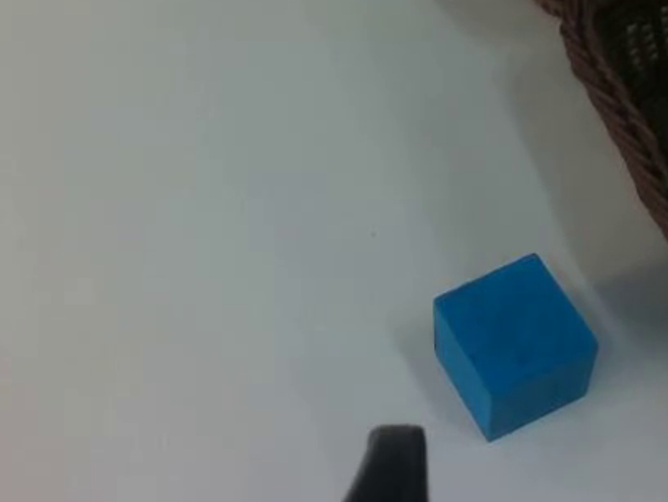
Operator: Estimate depth: the spot at 510,438.
Robot: 42.9cm
Operator: Checking: how far is the spot at 351,463 from my camera right now?
Robot: 43.1cm
Operator: So is the blue cube at pixel 512,344 further from the camera than 82cm, would you say? True or false?
Robot: False
Operator: Please report the distance between the lens and the spot at 296,206.
Robot: 50.7cm
Operator: please estimate depth for the spot at 28,456
Robot: 44.8cm
